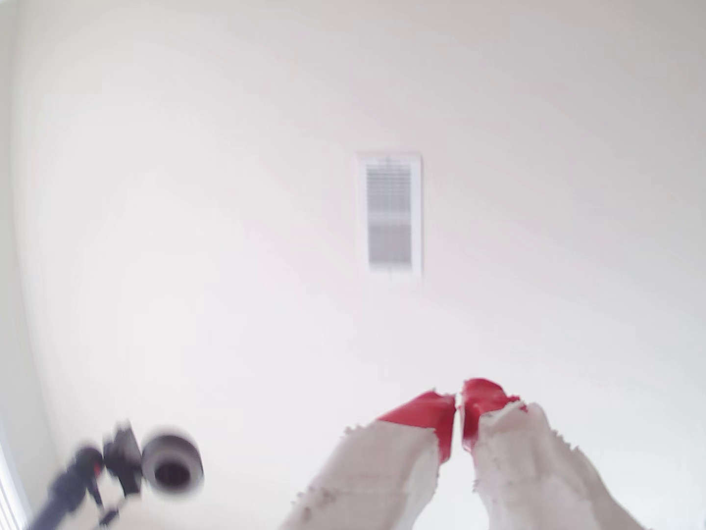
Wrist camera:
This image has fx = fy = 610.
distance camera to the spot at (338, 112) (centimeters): 132.9
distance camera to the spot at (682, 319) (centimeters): 128.3
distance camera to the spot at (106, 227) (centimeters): 156.2
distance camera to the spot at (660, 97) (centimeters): 115.1
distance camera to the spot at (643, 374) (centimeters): 134.2
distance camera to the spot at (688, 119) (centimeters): 114.8
